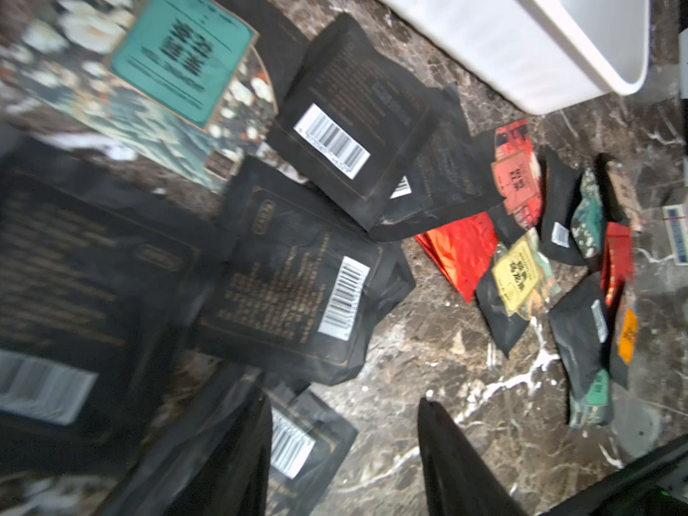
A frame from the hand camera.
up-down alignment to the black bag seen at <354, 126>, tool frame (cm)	up: 7
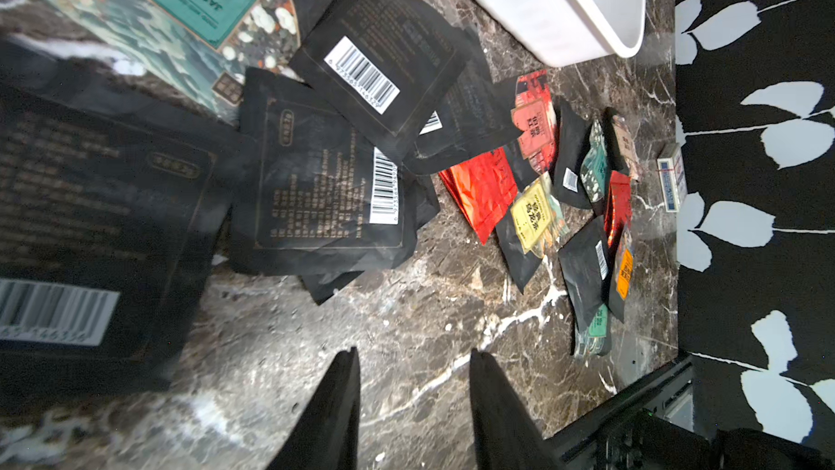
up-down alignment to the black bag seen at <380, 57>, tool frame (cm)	up: 7
